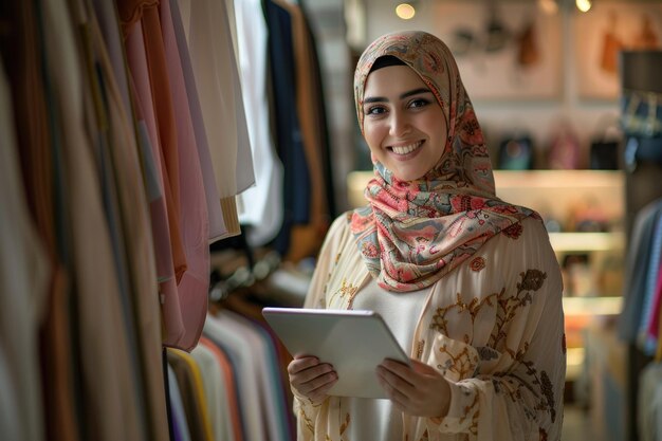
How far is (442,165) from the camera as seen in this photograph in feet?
4.84

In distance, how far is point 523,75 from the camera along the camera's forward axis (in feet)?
14.5

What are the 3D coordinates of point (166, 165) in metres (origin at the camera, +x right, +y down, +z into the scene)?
(-0.28, -0.09, 1.26)

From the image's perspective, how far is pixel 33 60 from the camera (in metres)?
0.91

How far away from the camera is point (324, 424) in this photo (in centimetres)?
142

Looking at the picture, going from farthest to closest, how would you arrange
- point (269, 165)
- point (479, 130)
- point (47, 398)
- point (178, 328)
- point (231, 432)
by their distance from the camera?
point (269, 165) → point (231, 432) → point (479, 130) → point (178, 328) → point (47, 398)

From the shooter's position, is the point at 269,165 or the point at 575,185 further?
the point at 575,185

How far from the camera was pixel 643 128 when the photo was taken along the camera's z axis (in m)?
3.21

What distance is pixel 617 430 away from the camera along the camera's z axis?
3.48 metres

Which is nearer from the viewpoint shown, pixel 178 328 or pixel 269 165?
pixel 178 328

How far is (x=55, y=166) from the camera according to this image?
3.10ft

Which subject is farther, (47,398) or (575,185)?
(575,185)

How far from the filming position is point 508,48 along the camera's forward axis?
438 centimetres

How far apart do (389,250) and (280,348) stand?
0.85 meters

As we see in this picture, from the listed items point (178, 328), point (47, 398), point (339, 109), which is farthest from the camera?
point (339, 109)

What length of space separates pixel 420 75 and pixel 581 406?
3348 mm

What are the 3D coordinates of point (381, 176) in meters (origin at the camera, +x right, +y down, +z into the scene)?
(0.10, -0.09, 1.56)

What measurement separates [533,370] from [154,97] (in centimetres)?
82

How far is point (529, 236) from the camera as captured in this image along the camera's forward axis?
54.3 inches

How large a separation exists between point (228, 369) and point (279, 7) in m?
1.53

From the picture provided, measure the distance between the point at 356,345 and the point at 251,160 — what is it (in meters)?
0.57

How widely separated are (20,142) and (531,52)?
3903mm

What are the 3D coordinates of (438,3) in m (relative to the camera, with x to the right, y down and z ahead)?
(0.62, -1.26, 4.33)
